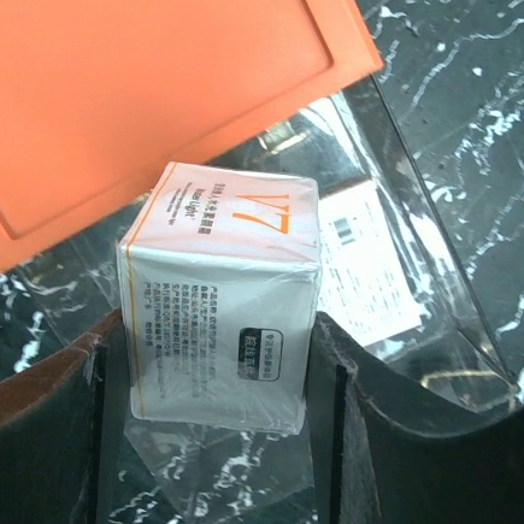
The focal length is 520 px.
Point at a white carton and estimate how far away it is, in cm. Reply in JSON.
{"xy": [218, 247], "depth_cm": 12.3}
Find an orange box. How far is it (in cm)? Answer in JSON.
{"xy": [66, 76], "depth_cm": 18.3}
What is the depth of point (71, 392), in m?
0.094
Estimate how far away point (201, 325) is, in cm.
12.9
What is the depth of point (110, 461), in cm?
12.2
